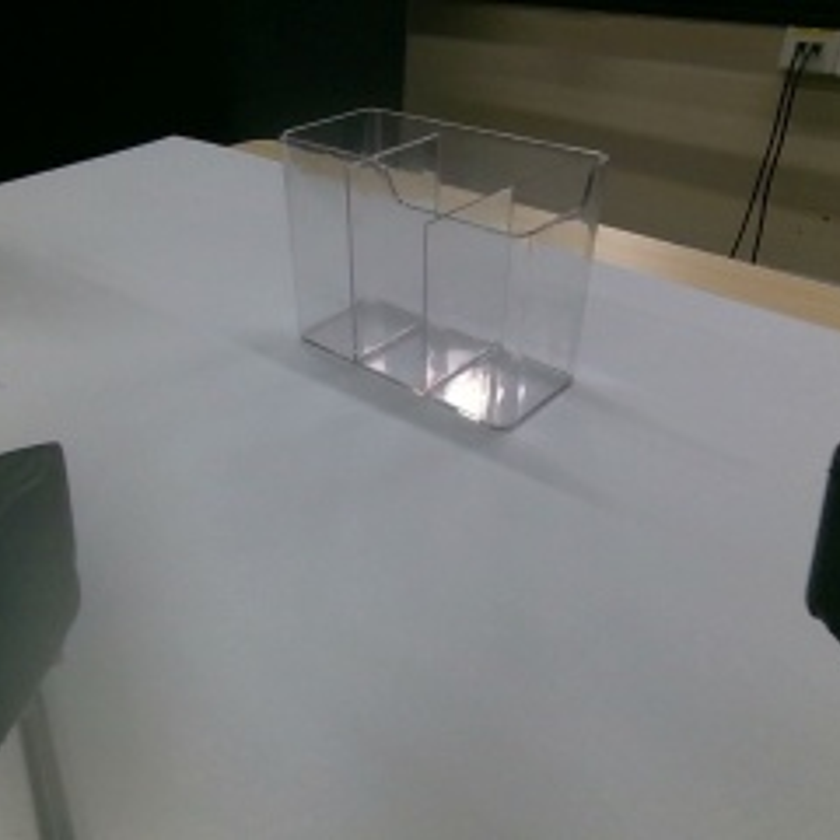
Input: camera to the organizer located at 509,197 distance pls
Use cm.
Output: 31.7
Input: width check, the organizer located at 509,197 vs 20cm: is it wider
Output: Nope.
